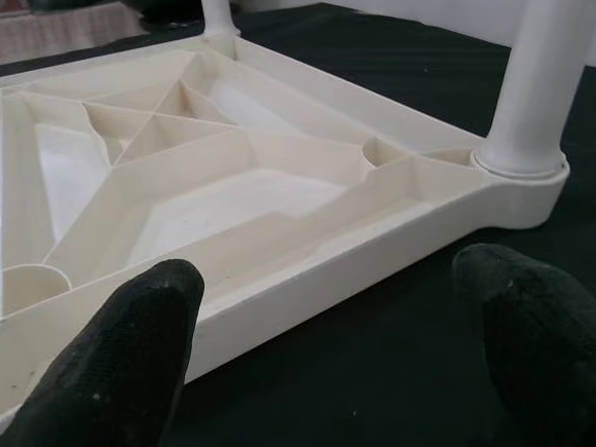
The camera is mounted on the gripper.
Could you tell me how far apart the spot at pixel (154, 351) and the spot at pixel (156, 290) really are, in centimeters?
1.2 centimetres

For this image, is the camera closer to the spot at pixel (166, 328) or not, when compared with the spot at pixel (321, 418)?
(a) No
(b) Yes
b

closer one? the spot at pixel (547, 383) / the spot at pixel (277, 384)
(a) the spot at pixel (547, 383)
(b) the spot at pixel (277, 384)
a

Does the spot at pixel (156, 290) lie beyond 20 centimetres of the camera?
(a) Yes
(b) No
b

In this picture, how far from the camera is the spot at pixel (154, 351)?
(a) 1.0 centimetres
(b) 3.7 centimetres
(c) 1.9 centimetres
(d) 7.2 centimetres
d

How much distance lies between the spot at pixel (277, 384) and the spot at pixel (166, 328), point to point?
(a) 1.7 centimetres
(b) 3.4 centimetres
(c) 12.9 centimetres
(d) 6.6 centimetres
c

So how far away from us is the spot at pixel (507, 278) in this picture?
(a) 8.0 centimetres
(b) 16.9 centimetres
a

